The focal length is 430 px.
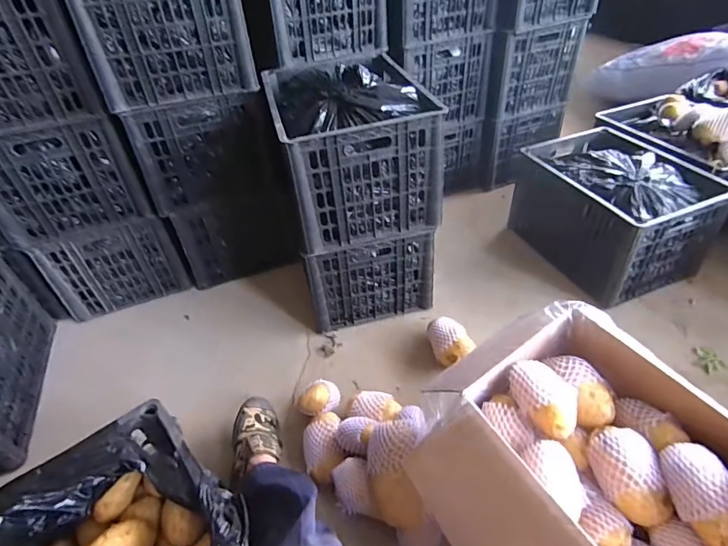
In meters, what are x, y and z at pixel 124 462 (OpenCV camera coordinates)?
(-0.372, 0.295, 0.672)

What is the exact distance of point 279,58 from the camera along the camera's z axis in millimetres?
1105

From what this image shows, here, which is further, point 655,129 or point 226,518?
point 655,129

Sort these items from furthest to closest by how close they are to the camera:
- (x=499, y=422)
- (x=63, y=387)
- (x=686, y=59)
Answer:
(x=686, y=59) → (x=63, y=387) → (x=499, y=422)

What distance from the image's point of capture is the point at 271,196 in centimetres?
125.1

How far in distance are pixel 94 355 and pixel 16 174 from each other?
0.482 m

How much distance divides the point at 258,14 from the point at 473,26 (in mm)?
626

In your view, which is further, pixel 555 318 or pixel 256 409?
pixel 256 409

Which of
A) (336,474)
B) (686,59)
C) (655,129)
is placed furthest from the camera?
(686,59)

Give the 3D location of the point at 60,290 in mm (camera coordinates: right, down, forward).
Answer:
(-829, 49, 1183)

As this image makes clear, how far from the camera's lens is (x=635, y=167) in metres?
1.128

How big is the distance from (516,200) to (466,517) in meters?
1.007

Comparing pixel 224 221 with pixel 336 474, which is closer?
pixel 336 474

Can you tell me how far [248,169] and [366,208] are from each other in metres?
0.412

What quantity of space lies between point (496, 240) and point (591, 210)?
1.022 feet

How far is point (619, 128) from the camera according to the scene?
132.8 centimetres

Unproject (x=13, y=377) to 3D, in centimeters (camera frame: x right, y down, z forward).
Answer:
(-83.3, 24.9, 103.0)

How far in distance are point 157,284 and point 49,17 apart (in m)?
0.692

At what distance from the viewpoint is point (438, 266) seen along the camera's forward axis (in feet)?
4.362

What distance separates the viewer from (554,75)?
1.414 m

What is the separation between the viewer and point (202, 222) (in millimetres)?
1215

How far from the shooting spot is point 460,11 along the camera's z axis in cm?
121.7

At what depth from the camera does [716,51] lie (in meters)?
1.571
